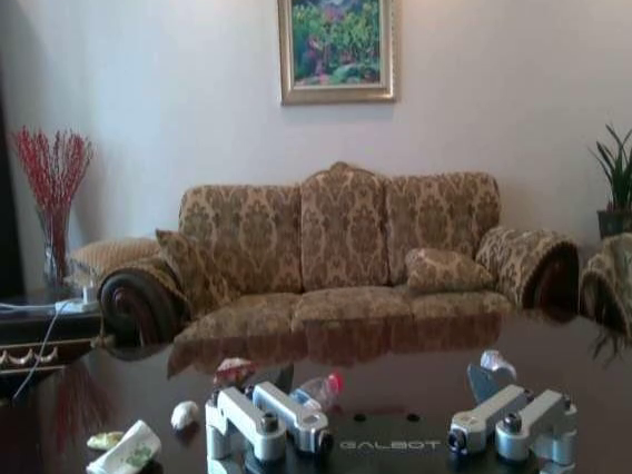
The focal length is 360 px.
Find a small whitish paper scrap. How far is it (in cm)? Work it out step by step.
Pixel: (109, 471)
Endpoints: (115, 448), (137, 472)
Apparent span = √((137 - 115)² + (472 - 448)²) = 33 px
Physical span ≈ 5.6 cm
Distance = focal length × physical span / apparent span = 360 × 5.6 / 33 = 61.1 cm
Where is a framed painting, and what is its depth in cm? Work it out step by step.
Pixel: (337, 25)
Endpoints: (279, 42), (394, 42)
Apparent span = 394 - 279 = 115 px
Physical span ≈ 77.5 cm
Distance = focal length × physical span / apparent span = 360 × 77.5 / 115 = 242.6 cm
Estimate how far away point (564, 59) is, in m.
2.552
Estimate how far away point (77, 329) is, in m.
1.666
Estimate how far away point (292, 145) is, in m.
2.479
